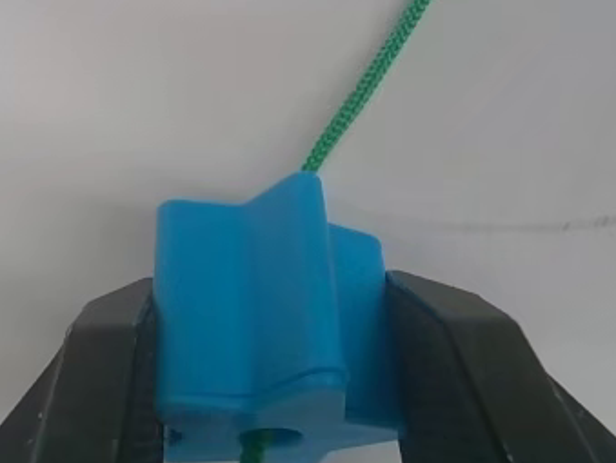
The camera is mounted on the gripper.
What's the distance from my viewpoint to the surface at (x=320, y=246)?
8.7 cm.
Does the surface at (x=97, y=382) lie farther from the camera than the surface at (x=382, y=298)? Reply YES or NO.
NO.
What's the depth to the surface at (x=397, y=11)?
12.3 cm.
